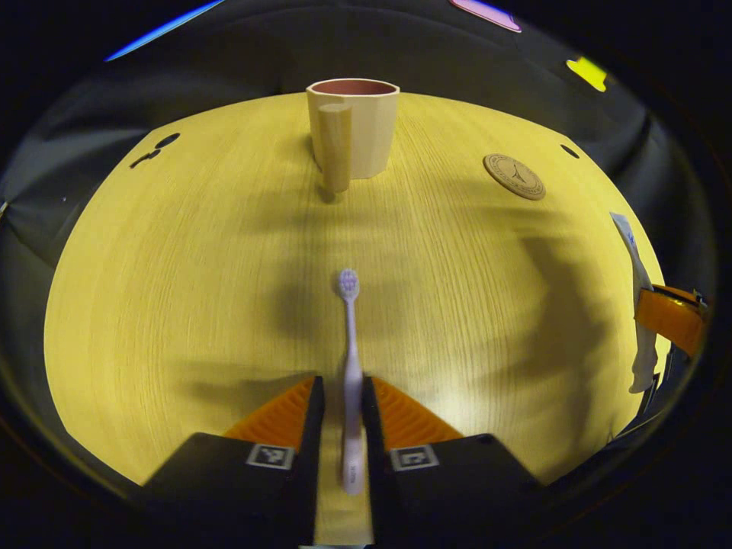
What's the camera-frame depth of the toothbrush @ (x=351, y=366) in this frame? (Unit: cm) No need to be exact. 14
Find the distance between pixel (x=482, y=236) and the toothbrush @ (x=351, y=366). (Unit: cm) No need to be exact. 16
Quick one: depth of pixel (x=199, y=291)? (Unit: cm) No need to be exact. 15
